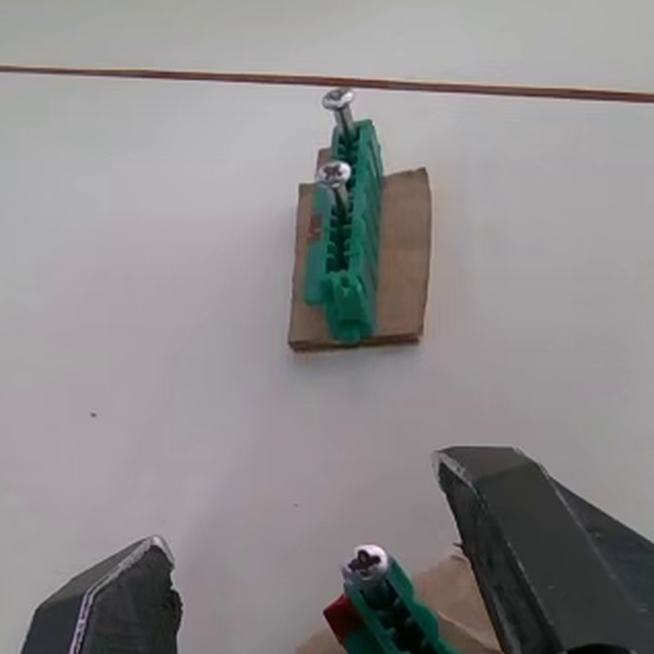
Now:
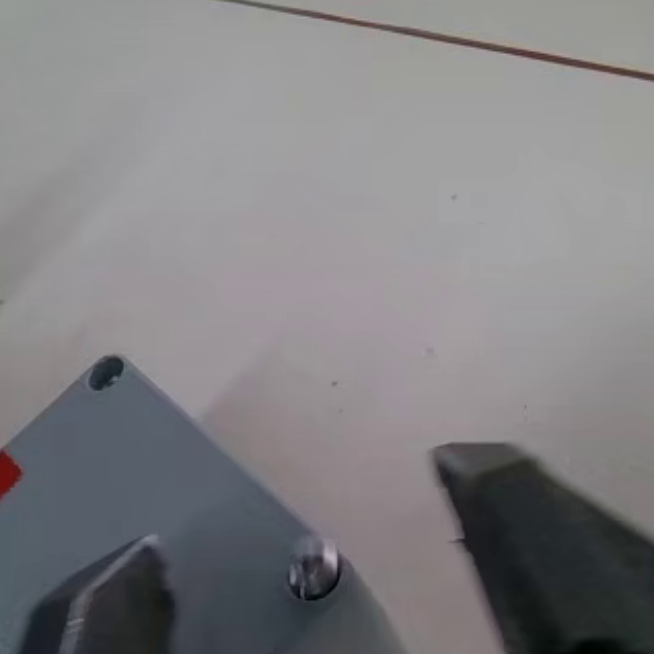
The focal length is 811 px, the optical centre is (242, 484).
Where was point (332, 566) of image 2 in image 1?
moved
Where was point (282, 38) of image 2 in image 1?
out of view
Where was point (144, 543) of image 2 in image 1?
moved
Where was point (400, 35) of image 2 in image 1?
out of view
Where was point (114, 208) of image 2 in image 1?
out of view
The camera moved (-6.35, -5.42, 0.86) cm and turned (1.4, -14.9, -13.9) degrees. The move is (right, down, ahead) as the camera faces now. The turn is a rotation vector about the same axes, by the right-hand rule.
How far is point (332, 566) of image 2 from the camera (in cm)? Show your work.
Match in image 1: it moved, so can't triangulate
Depth ≈ 10.8 cm
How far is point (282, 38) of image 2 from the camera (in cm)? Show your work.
Match in image 1: out of view, so can't triangulate
Depth ≈ 31.3 cm
